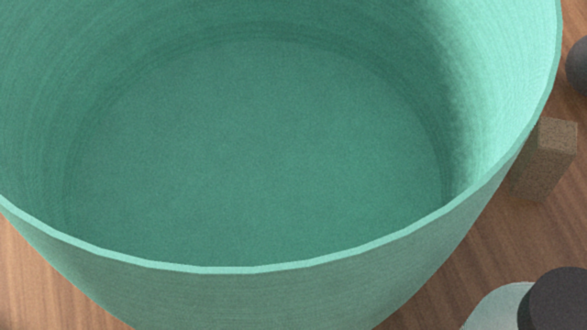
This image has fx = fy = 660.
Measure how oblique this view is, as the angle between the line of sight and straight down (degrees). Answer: 31
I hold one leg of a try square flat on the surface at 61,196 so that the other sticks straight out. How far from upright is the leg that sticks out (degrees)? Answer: 80
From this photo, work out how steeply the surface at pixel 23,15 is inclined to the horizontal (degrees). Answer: 87
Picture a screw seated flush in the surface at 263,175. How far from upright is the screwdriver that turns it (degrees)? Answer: 0
